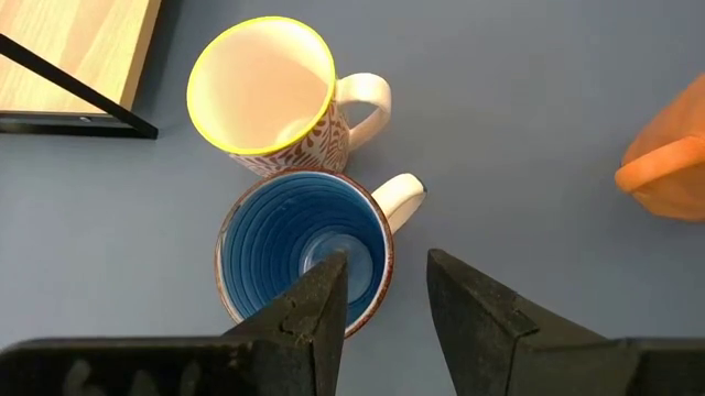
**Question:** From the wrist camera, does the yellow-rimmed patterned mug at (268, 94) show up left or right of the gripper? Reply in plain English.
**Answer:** With respect to the fingers, the yellow-rimmed patterned mug at (268, 94) is located on the left.

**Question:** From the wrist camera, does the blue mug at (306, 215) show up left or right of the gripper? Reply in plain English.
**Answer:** With respect to the fingers, the blue mug at (306, 215) is located on the left.

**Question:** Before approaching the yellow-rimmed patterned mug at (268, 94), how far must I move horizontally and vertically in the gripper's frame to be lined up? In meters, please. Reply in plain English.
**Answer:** To center the yellow-rimmed patterned mug at (268, 94) on the tool axis, the gripper moves 0.069 m to the left and 0.042 m up.

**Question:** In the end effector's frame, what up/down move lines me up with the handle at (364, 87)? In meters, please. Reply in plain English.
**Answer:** The gripper's vertical error to the handle at (364, 87), expressed in its own frame, is 0.047 m up.

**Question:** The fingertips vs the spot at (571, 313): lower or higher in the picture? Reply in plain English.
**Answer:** In the picture, the fingertips appear higher than the spot at (571, 313).

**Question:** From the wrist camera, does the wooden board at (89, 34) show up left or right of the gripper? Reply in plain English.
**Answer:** With respect to the fingers, the wooden board at (89, 34) is located on the left.

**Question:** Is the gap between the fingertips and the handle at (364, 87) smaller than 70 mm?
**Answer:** nope

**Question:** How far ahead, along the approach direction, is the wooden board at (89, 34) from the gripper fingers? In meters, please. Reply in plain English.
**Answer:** Measured along the approach axis, the fingertips are short of the wooden board at (89, 34) by 0.242 m.

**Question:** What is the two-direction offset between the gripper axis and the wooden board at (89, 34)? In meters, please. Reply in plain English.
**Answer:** The in-plane displacement from the gripper axis to the wooden board at (89, 34) amounts to 0.243 m to the left and 0.087 m up.

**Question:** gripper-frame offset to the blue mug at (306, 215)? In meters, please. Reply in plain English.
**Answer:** The hand-frame displacement from the fingertips to the blue mug at (306, 215) is 0.041 m to the left, 0.029 m down and 0.111 m forward.

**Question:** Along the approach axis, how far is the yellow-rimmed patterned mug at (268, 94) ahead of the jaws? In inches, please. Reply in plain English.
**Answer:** Ignoring sideways offset, the yellow-rimmed patterned mug at (268, 94) is ahead of the fingertips along the gripper's pointing direction by 5.9 in.

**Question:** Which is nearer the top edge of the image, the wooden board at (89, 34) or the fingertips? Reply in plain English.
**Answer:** The wooden board at (89, 34) is closer to the top edge than the fingertips.

